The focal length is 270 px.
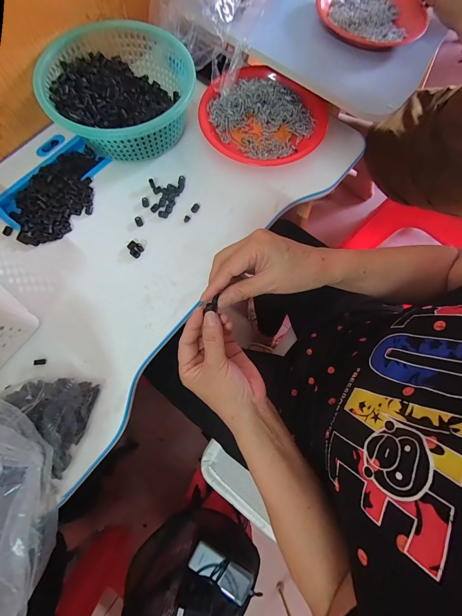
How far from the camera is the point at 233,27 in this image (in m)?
0.47

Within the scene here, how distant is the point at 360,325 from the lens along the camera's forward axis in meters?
0.40

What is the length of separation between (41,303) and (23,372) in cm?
10.3

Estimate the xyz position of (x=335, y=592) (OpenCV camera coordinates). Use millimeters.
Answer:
(99, 267, 261)

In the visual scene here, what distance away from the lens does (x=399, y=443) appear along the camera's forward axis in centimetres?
20.4

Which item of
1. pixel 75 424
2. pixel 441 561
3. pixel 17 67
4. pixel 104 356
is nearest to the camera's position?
pixel 441 561

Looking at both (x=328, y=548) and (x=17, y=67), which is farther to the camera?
(x=17, y=67)

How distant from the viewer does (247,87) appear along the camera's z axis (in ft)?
1.64

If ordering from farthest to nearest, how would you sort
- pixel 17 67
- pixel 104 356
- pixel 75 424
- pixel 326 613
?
1. pixel 17 67
2. pixel 104 356
3. pixel 75 424
4. pixel 326 613

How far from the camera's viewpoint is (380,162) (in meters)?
0.63

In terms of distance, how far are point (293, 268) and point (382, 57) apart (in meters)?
0.51

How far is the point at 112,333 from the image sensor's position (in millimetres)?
420

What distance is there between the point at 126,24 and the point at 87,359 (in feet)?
1.86

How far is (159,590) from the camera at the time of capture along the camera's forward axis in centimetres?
57.4

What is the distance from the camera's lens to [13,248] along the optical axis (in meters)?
0.46

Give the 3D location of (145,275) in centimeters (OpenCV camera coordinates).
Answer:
(-13.5, -5.2, 43.9)

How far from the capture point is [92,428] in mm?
386

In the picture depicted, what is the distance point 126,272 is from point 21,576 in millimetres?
361

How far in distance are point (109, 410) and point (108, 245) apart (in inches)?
10.00

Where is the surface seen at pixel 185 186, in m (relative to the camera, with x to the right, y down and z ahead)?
(-0.079, -0.213, 0.478)

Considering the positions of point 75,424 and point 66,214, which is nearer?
point 75,424

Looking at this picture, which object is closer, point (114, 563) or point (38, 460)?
point (38, 460)

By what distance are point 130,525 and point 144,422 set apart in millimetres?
299
